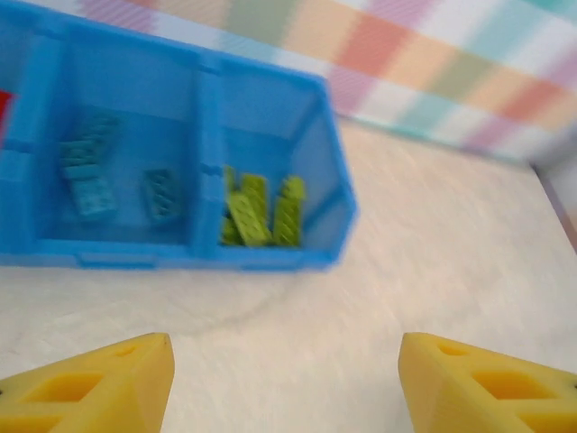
Work out how far the light blue legos at (x=91, y=172) is from the camera's viewpoint. A rough figure will do.

From the viewpoint of this photo, the light blue legos at (x=91, y=172) is 0.37 meters away.

Can you tell how far the containers at (x=181, y=258) is from the camera? A rough figure will do.

Along the camera's viewing axis, the containers at (x=181, y=258) is 0.34 meters out.

Is the spot at pixel (x=420, y=313) more remote from the camera than the spot at pixel (x=146, y=413)? Answer yes or no.

Yes.

Tell me how far it is between the containers at (x=181, y=258) and the spot at pixel (x=161, y=164). A rough figure will do.

In the real scene, the containers at (x=181, y=258) and the spot at pixel (x=161, y=164) are separated by 0.15 meters, point to point.

Depth of the lime green legos at (x=257, y=212) from the viewer? A rough figure will do.

Seen from the camera, the lime green legos at (x=257, y=212) lies at a depth of 0.43 meters.

In terms of distance to the camera, which is greater: the spot at pixel (x=405, y=23) or the spot at pixel (x=243, y=279)?

Between the spot at pixel (x=405, y=23) and the spot at pixel (x=243, y=279), the greater distance from the camera belongs to the spot at pixel (x=405, y=23).

Depth to the spot at pixel (x=161, y=164), please. A rough figure will do.

The spot at pixel (x=161, y=164) sits 0.44 meters from the camera.

What's the camera depth reading for the spot at pixel (x=352, y=277)? A rough figure will do.

The distance from the camera to the spot at pixel (x=352, y=277) is 0.47 meters.

